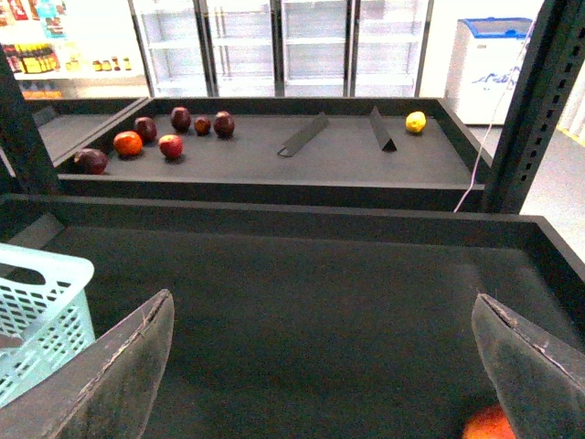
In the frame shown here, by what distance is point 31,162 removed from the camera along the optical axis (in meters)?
0.84

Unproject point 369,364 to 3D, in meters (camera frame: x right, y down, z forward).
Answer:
(0.114, 0.208, 0.538)

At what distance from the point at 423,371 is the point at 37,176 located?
3.027ft

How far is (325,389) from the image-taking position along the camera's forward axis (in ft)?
1.66

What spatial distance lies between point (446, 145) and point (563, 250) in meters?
0.61

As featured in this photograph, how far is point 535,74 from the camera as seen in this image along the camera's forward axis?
61.9 centimetres

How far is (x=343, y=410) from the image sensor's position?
1.579ft

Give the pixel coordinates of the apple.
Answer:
(488, 426)

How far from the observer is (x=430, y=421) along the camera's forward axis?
18.28 inches

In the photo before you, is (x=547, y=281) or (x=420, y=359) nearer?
(x=420, y=359)

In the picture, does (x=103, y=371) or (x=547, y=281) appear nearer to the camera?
(x=103, y=371)

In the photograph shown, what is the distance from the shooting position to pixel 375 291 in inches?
26.04

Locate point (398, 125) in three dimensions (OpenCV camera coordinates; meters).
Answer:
(0.393, -0.366, 1.355)

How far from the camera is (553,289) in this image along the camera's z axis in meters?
0.65

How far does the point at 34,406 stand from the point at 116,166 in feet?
3.83

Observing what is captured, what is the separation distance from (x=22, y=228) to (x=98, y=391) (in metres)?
0.93

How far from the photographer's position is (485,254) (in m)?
0.74

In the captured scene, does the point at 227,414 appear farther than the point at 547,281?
No
